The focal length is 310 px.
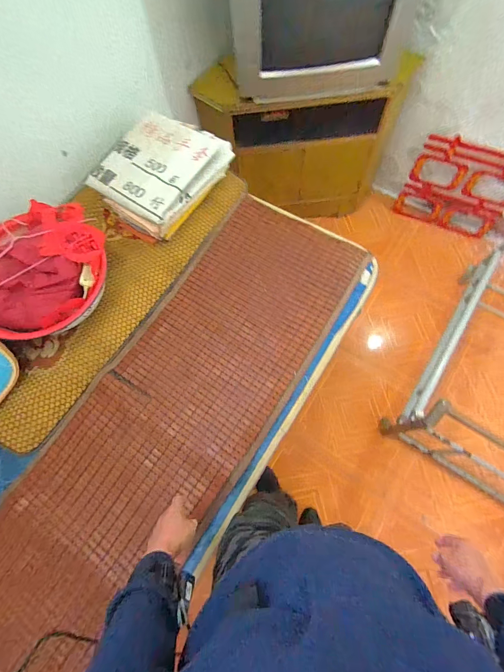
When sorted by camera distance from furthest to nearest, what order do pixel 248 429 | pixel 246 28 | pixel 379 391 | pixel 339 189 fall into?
pixel 339 189 → pixel 379 391 → pixel 246 28 → pixel 248 429

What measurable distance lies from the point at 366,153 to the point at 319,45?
1.690 ft

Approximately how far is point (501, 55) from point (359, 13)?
62.9 centimetres

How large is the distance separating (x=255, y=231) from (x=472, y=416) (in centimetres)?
133.5

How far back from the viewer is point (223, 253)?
98.6 cm

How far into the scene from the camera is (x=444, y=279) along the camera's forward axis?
1602mm

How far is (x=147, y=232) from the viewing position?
3.092 feet

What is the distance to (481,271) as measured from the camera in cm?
135.0

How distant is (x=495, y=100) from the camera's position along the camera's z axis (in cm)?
127.5

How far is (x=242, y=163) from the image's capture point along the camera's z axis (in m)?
1.436

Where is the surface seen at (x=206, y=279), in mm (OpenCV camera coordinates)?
(-141, -178, 962)

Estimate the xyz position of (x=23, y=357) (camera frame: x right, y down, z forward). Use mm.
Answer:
(-650, 61, 876)

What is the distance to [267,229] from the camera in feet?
3.246

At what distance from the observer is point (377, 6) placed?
0.944 meters

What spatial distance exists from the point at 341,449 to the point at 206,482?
0.813 m

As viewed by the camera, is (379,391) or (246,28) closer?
(246,28)

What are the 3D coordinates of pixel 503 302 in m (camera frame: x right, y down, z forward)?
(1.282, -0.169, 1.570)

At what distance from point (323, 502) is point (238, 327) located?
93.0 centimetres

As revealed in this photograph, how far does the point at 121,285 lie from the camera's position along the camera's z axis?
0.955 metres

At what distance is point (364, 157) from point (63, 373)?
152.3 centimetres

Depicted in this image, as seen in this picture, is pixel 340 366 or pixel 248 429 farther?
pixel 340 366

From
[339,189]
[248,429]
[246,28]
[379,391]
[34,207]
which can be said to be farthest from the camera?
[339,189]

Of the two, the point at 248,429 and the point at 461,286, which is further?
the point at 461,286
